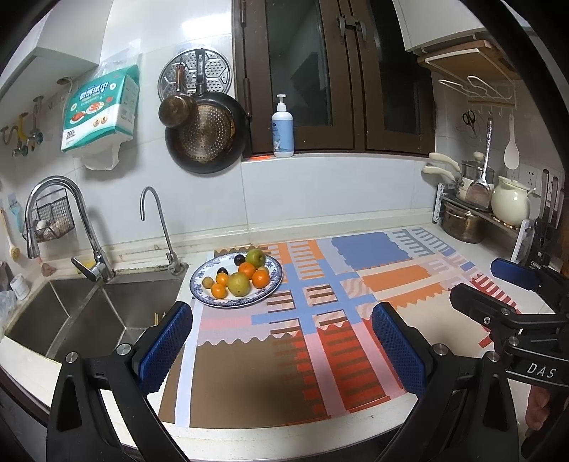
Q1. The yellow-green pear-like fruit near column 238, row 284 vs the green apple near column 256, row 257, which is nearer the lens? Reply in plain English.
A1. The yellow-green pear-like fruit.

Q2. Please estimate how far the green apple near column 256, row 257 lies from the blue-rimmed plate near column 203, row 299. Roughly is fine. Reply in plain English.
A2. Around 6 inches.

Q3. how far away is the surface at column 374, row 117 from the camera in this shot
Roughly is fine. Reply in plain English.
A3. Roughly 24 inches from the viewpoint.

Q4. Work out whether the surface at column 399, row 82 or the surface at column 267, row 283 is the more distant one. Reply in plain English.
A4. The surface at column 399, row 82 is farther.

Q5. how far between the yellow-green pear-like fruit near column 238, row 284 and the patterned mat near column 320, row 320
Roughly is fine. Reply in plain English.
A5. I'd say 7 inches.

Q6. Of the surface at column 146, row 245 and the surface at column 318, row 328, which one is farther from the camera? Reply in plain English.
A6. That's the surface at column 146, row 245.

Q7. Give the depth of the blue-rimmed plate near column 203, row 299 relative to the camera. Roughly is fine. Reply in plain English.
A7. Estimated at 17 inches.

